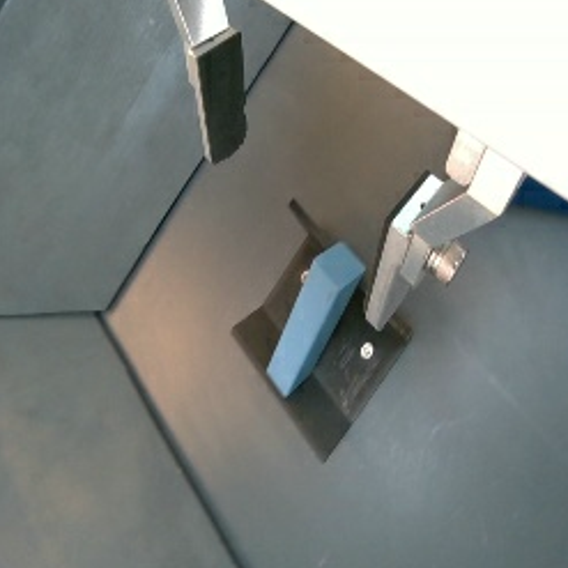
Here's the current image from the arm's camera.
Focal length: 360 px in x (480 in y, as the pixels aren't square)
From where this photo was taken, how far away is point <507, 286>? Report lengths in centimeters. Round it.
30 centimeters.

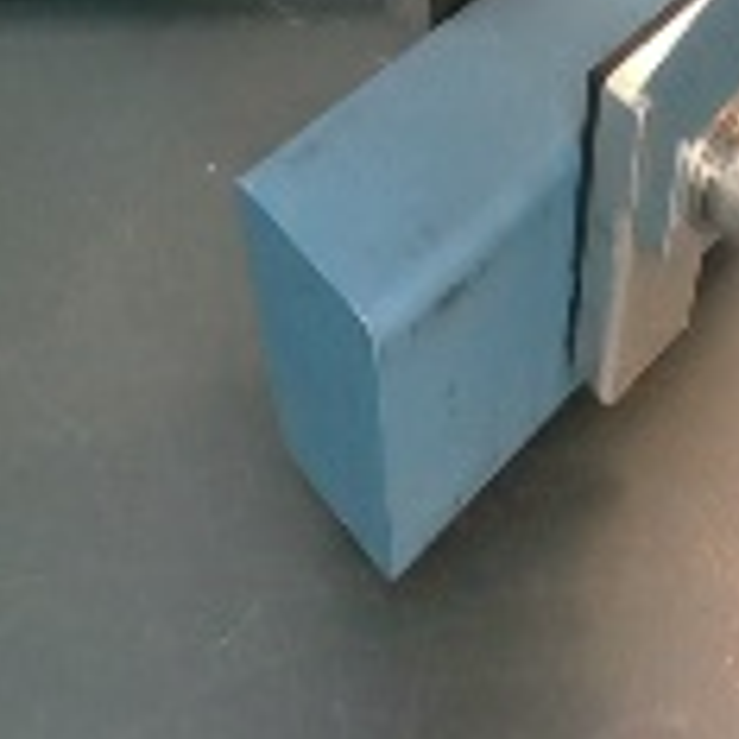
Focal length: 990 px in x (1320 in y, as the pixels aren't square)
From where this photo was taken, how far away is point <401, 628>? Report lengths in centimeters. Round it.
14 centimeters.

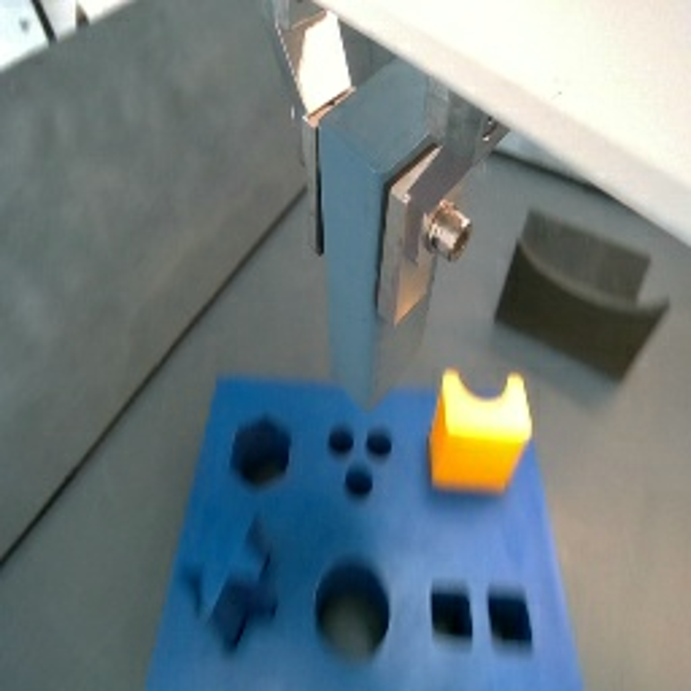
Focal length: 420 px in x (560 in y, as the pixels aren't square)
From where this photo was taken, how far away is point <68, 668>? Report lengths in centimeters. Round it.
27 centimeters.

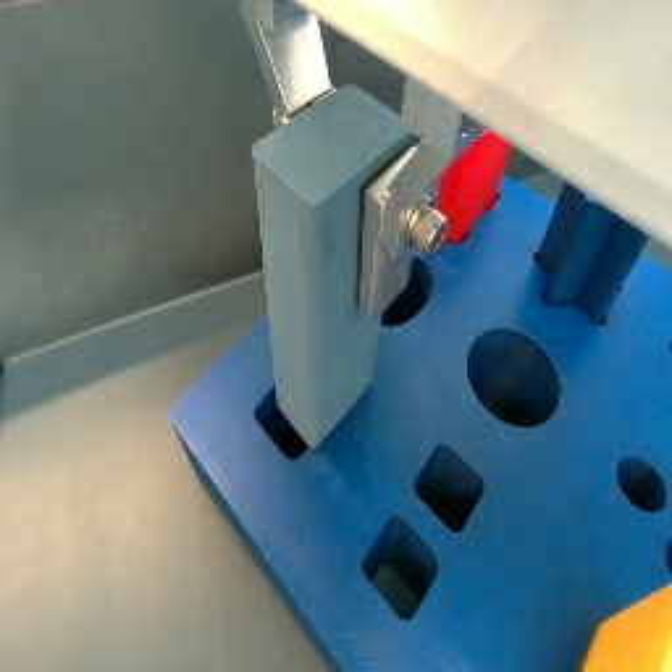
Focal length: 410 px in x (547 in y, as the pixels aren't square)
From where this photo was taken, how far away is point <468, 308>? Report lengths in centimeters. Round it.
21 centimeters.

